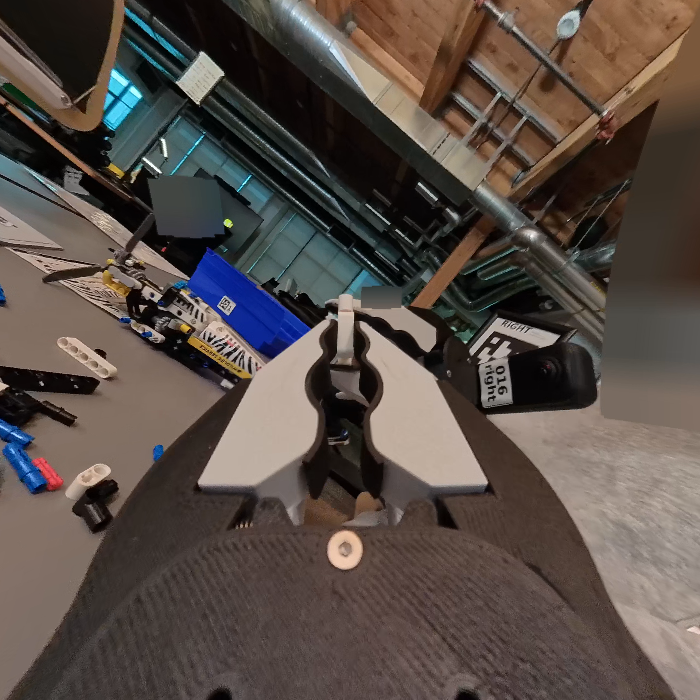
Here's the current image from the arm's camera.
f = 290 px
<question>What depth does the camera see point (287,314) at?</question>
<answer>82 centimetres</answer>
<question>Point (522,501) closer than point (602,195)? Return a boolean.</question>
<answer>true</answer>
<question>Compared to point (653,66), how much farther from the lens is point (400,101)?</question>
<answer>80 centimetres</answer>
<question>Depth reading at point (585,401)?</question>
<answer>19 centimetres</answer>
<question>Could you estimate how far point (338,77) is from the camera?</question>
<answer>251 centimetres</answer>
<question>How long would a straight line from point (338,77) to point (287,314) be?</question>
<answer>280 centimetres</answer>
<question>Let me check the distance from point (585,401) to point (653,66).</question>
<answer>280 centimetres</answer>
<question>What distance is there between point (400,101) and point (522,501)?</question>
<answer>329 centimetres</answer>
